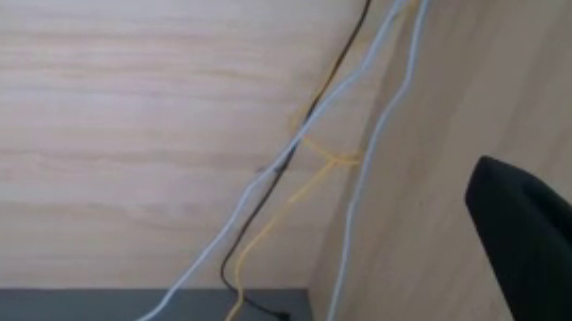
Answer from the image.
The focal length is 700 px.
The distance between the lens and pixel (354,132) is 1.049 m.
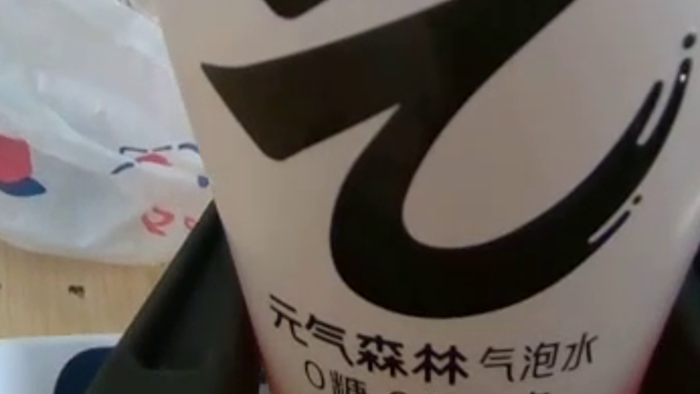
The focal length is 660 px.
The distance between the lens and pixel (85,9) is 0.191 m.
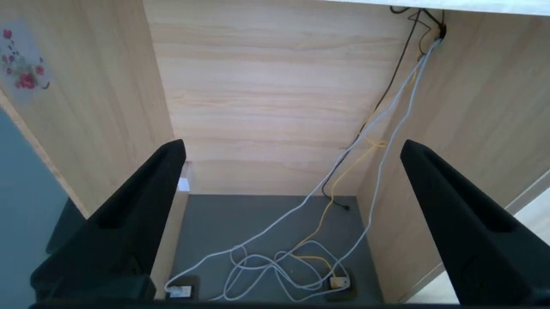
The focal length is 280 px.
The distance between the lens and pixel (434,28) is 0.742 m.
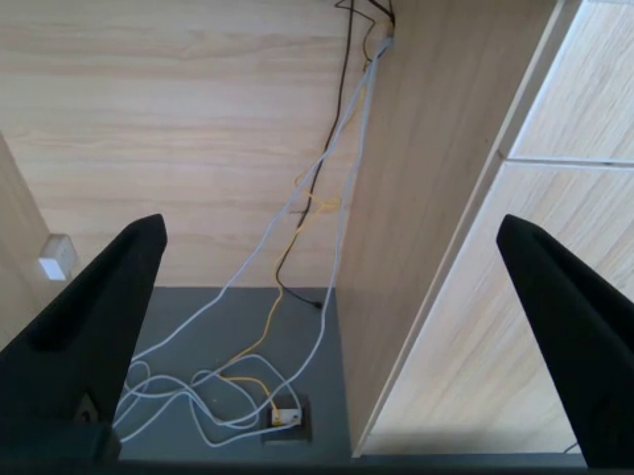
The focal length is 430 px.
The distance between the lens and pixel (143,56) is 0.790 m.
